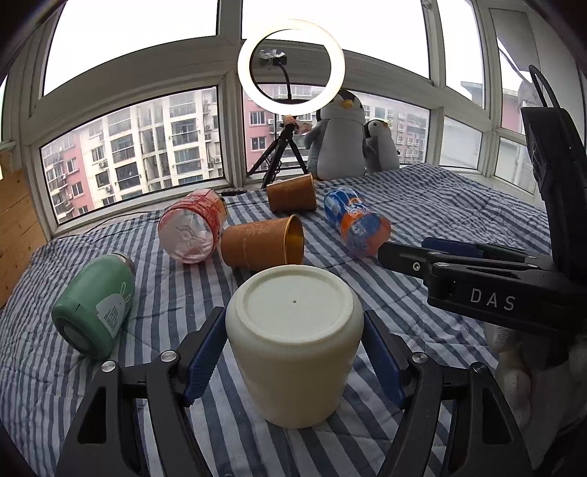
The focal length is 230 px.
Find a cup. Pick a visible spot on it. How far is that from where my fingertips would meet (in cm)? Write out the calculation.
Where the fingertips would meet: pixel (294, 309), depth: about 13.1 cm
Cup: pixel (253, 246), depth: about 23.3 cm
Ahead = object depth - fingertip depth = 23.3 - 13.1 = 10.2 cm
Right of the fingertips: about -4.3 cm
Down from the fingertips: about -3.9 cm
Straight-line distance = sqrt(ahead^2 + right^2 + down^2) = sqrt(10.2^2 + (-4.3)^2 + (-3.9)^2) = 11.7 cm
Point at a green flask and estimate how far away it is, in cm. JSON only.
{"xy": [110, 294], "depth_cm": 16.2}
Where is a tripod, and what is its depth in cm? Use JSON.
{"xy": [286, 136], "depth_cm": 51.5}
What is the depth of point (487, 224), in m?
0.379
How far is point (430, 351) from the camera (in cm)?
16.1
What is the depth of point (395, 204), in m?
0.453
